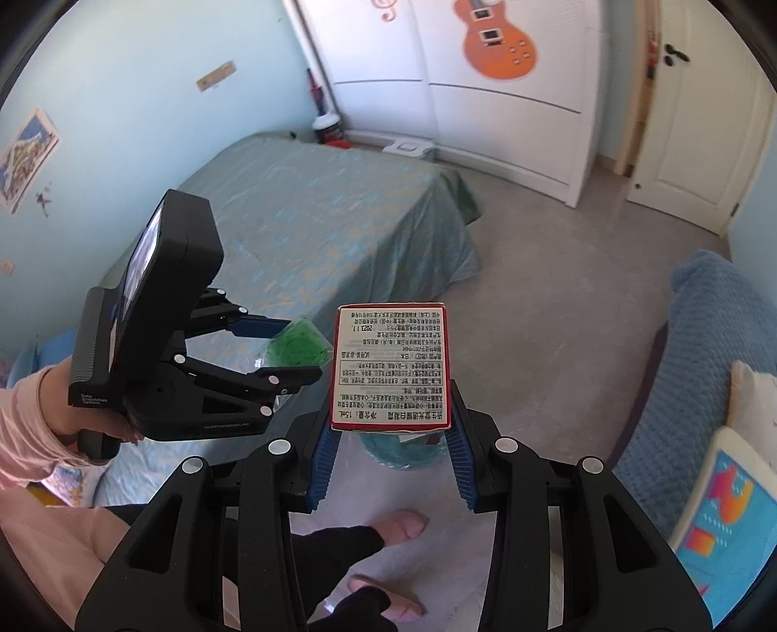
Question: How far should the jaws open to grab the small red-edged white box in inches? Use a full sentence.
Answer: A gripper closing on the small red-edged white box needs an opening of about 1.5 inches.

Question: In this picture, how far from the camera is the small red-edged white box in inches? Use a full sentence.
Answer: From the look of it, the small red-edged white box is 3.9 inches from the camera.

